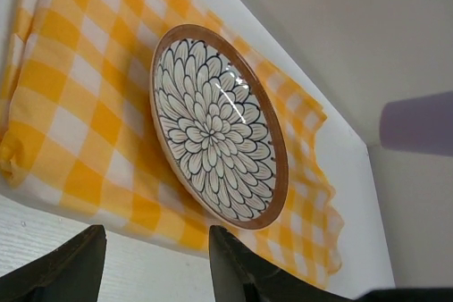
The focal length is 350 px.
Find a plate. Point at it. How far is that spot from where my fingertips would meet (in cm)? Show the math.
Where the fingertips would meet: pixel (161, 233), depth ≈ 14.9 cm
Plate: pixel (218, 128), depth ≈ 36.8 cm
Ahead = object depth − fingertip depth = 36.8 − 14.9 = 21.9 cm
Right of the fingertips ≈ 5.1 cm
Down from the fingertips ≈ -8.7 cm
Straight-line distance = √(ahead² + right² + down²) = √(21.9² + 5.1² + (-8.7)²) = 24.1 cm
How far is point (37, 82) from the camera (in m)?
0.218
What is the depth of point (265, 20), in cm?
58.8
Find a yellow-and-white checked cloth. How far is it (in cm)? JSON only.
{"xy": [75, 145], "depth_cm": 22.7}
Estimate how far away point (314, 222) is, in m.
0.464
